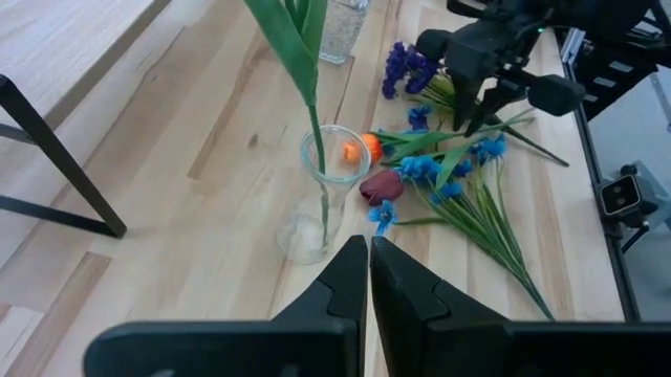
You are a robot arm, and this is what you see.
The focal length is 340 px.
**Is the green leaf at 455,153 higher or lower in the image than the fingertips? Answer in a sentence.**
In the image, the green leaf at 455,153 appears higher than the fingertips.

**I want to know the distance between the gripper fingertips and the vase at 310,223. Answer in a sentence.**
The gap from the gripper tips to the vase at 310,223 is around 8.7 inches.

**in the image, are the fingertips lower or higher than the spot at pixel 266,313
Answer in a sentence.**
The fingertips are higher in the image.

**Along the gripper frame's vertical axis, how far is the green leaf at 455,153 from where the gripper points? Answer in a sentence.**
The up/down offset of the green leaf at 455,153 from the tool axis, in the end effector's frame, is 1.2 inches down.

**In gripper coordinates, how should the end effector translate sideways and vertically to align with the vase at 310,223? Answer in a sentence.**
To line the gripper up with the vase at 310,223 in its own frame, it should move 1.5 inches left and 3.4 inches down.

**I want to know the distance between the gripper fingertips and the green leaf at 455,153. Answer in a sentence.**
The gap from the gripper tips to the green leaf at 455,153 is around 11.2 inches.

